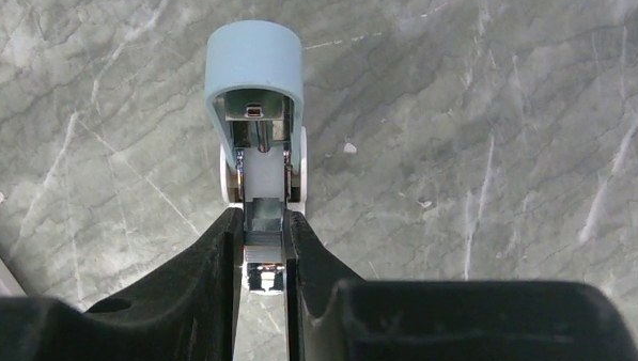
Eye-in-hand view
1. What's the depth of pixel 191,350 in this frame (centimeters)? Leave out the unit.
6.5
2. Estimate how far pixel 191,350 lies from pixel 50,50 in the physical scene. Give it in centimeters. Leave out the unit.
13.5
3. Would you say pixel 50,50 lies more than 30 cm from where the camera is? Return a boolean.
false
4. what depth is pixel 470,106 at
Give it in centimeters. Leave out the unit.
16.9
